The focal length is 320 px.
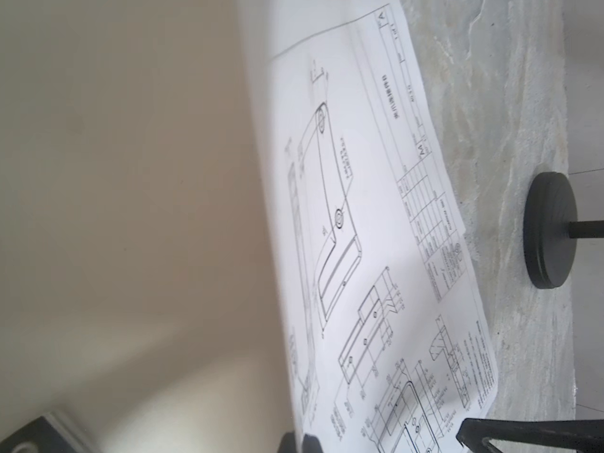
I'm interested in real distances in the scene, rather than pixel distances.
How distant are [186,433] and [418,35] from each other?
23.5 centimetres

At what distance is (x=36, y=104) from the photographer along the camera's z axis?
0.089m

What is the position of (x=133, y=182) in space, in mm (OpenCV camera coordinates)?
(-54, -13, 103)

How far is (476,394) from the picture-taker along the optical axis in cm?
24.9

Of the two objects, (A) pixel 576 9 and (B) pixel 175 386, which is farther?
(A) pixel 576 9

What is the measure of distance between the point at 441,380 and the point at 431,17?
0.227m

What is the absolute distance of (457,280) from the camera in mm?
234

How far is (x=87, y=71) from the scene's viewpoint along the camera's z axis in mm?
98

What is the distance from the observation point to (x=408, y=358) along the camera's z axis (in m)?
0.190

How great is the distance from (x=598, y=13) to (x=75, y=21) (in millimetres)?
576

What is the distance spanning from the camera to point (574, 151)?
0.460 metres

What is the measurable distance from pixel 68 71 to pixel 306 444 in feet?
0.387

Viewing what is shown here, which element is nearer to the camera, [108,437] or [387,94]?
[108,437]

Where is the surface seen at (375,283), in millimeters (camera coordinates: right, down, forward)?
(40, 30, 172)

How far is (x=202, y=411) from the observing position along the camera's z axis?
0.112 m

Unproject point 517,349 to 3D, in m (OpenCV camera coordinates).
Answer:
(0.213, 0.115, 0.307)

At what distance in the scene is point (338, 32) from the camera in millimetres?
162

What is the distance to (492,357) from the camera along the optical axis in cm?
27.3

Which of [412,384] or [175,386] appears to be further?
[412,384]

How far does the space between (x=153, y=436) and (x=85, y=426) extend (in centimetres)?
2.1

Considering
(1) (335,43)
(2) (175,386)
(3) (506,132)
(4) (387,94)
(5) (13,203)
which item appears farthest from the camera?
(3) (506,132)

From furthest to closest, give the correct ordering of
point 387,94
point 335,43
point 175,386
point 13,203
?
point 387,94 > point 335,43 > point 175,386 > point 13,203
